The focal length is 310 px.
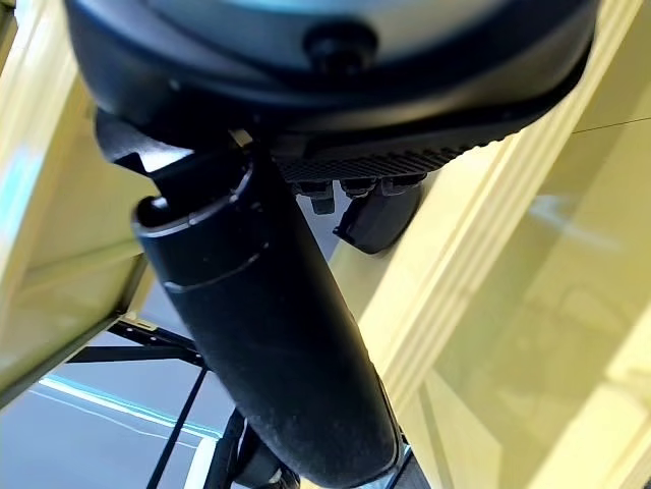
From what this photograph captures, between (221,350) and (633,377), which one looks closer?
(221,350)

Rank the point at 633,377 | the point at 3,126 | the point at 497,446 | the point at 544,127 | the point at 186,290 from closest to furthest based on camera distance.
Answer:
the point at 186,290 → the point at 3,126 → the point at 544,127 → the point at 633,377 → the point at 497,446

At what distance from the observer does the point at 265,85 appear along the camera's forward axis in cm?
5.0

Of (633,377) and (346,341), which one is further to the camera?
(633,377)

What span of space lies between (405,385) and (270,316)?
0.295m

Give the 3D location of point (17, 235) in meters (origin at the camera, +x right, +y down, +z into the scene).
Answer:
(-0.257, -0.016, 0.255)

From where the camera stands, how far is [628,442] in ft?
1.163

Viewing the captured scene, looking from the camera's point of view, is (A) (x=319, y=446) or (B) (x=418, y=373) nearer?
(A) (x=319, y=446)

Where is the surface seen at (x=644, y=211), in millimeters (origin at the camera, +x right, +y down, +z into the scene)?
(470, -64, 444)

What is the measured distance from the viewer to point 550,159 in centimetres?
28.7

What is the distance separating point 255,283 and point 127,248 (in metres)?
0.574

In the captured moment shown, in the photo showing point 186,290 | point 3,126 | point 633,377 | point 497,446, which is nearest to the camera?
point 186,290

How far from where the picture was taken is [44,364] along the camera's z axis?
487 mm

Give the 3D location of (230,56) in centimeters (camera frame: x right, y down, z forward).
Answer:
(-1.4, -3.0, 4.6)

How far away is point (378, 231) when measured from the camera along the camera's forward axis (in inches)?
15.95

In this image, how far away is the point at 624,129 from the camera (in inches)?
20.41

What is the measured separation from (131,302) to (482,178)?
73.2cm

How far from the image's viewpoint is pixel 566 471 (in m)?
0.400

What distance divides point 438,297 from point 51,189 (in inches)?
14.35

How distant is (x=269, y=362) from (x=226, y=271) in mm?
23

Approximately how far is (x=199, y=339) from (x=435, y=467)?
2.294 ft

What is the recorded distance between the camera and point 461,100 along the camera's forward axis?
57 mm

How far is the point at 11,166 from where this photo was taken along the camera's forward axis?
0.792 ft
